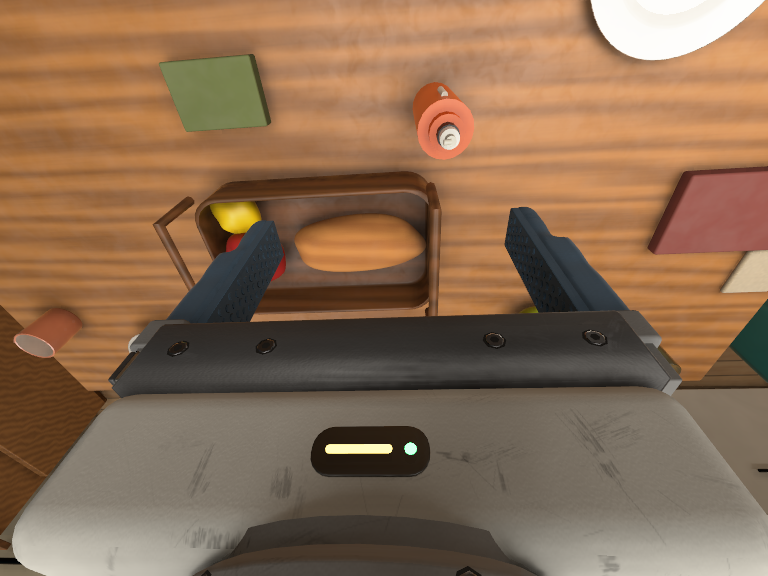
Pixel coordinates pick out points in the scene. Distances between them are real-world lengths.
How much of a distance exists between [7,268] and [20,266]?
0.118 feet

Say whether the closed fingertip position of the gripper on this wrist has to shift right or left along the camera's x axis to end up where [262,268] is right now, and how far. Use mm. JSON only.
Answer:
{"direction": "left", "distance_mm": 56}

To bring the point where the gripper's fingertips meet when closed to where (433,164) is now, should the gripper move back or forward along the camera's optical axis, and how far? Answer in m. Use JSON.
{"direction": "forward", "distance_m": 0.430}

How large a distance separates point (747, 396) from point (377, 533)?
2993 mm

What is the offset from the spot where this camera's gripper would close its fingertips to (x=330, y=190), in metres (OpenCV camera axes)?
(-0.091, -0.133, 0.383)

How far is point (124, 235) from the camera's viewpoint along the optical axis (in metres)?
0.70

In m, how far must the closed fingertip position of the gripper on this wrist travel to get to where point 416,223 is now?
0.51

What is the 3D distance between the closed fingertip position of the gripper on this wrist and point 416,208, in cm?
49.3

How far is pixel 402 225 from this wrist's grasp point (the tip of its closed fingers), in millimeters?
468

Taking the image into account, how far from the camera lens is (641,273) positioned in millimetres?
719

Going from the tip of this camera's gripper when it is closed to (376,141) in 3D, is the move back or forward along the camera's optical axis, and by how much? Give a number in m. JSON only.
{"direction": "forward", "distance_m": 0.409}

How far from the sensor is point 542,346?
69 millimetres

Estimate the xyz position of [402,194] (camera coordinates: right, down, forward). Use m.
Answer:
(0.035, -0.175, 0.619)

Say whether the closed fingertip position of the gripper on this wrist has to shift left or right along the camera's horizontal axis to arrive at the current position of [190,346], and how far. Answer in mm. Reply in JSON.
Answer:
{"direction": "left", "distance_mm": 48}

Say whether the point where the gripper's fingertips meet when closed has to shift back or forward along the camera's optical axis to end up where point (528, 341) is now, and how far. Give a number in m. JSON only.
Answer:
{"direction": "back", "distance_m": 0.091}

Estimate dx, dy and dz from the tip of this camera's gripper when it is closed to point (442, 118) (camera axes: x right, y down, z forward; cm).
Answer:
(6.3, -16.6, 21.5)

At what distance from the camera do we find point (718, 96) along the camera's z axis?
1.688 ft

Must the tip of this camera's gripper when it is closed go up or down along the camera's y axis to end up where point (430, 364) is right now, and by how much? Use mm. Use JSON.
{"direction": "down", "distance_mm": 43}

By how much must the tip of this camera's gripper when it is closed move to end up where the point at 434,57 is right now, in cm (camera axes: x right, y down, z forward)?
(7.3, -31.9, 33.4)

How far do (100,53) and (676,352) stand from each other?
1.36m
